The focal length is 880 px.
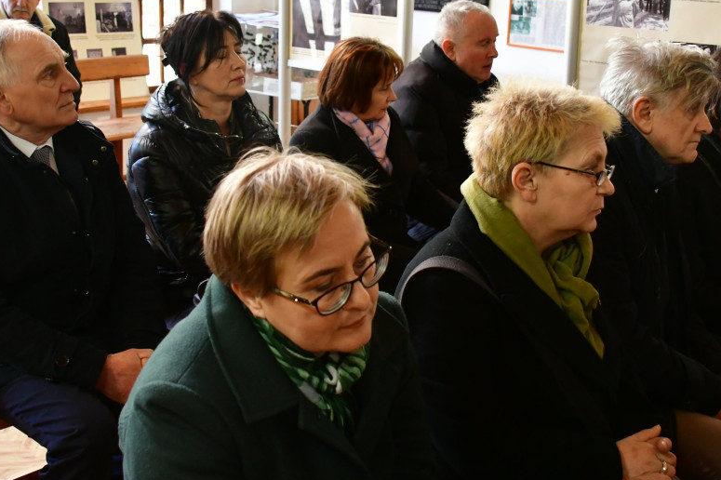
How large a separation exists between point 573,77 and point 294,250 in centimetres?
252

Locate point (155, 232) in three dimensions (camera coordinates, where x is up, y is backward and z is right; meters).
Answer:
(0.02, -2.61, -0.60)

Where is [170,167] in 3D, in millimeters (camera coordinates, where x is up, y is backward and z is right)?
(211, -2589, -554)

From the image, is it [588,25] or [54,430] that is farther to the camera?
[588,25]

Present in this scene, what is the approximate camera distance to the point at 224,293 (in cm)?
137

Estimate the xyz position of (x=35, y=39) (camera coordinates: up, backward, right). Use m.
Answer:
(0.51, -2.25, -0.82)

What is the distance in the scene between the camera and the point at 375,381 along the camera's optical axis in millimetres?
1435

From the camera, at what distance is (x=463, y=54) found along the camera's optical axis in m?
3.47

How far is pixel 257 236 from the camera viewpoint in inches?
50.7

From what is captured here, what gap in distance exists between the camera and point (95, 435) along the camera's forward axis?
1998 mm

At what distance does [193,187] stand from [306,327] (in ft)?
4.53

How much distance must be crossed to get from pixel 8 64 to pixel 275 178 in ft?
3.88

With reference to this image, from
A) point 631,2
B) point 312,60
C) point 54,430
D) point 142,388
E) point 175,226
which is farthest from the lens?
point 312,60

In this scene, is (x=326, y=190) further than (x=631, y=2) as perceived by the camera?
No

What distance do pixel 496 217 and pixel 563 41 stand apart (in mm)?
2777

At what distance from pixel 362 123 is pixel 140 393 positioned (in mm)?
1732

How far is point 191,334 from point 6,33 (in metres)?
1.28

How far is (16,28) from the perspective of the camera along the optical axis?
7.39ft

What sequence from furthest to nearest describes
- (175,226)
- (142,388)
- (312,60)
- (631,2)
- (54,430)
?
(312,60)
(631,2)
(175,226)
(54,430)
(142,388)

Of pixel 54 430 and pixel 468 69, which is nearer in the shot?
pixel 54 430

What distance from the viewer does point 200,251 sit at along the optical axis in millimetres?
2589

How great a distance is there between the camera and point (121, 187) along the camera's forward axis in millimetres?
2383

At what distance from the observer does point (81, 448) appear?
198 centimetres
